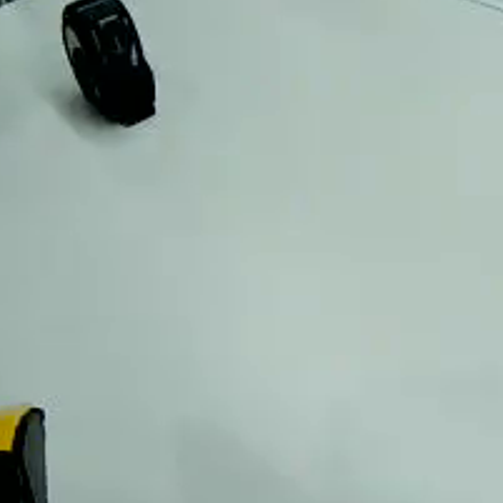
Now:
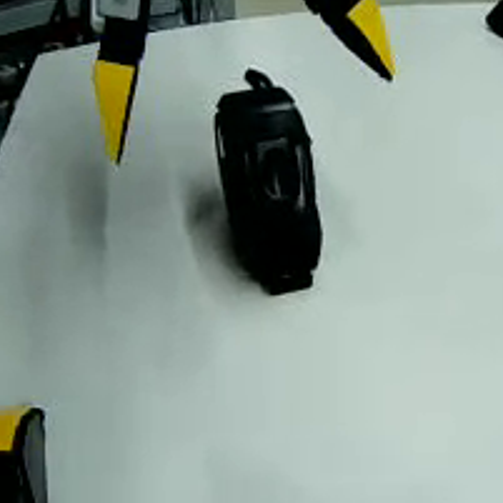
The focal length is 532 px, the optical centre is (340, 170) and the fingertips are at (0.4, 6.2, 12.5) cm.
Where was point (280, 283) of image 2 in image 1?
[131, 115]
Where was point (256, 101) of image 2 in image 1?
[89, 1]
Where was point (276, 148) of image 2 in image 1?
[112, 20]
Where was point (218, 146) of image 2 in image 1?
[68, 44]
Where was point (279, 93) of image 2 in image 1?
out of view
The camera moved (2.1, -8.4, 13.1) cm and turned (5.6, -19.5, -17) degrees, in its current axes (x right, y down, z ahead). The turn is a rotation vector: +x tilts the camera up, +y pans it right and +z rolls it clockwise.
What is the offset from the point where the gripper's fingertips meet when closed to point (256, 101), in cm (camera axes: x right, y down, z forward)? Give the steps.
Same point in image 1: (89, 1)
Lens distortion: too large to triangulate
Depth ≈ 27.5 cm
Right of the camera = (x - centre x) * depth / focal length = (256 - 340) * 27.5 / 532 = -4.3 cm
Down from the camera = (y - centre y) * depth / focal length = (101 - 170) * 27.5 / 532 = -3.6 cm
Offset = (right, down, depth) - fingertips = (-4.3, -3.6, 27.5) - (0.4, 6.2, 12.5) = (-4.7, -9.8, 15.0) cm
Would the fingertips close on that exact spot? no
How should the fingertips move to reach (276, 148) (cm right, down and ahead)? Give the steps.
Same point in image 1: (112, 20)
Lens distortion: too large to triangulate
Depth ≈ 25.7 cm
Right of the camera = (x - centre x) * depth / focal length = (276 - 340) * 25.7 / 532 = -3.1 cm
Down from the camera = (y - centre y) * depth / focal length = (148 - 170) * 25.7 / 532 = -1.1 cm
Offset = (right, down, depth) - fingertips = (-3.1, -1.1, 25.7) - (0.4, 6.2, 12.5) = (-3.5, -7.3, 13.2) cm
Would the fingertips close on that exact spot? no
